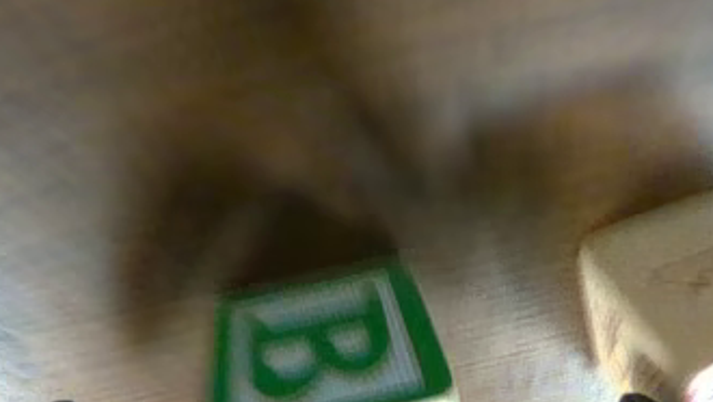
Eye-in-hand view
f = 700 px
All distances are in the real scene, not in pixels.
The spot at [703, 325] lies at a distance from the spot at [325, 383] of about 4.8 cm.
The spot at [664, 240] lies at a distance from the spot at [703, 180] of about 1.2 cm.
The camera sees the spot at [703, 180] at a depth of 10.6 cm.
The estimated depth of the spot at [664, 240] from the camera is 10.3 cm.
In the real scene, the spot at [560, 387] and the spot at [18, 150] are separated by 9.2 cm, point to point.
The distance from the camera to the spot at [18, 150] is 8.8 cm.
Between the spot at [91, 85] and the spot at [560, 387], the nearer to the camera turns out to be the spot at [91, 85].
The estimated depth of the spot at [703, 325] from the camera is 8.9 cm.
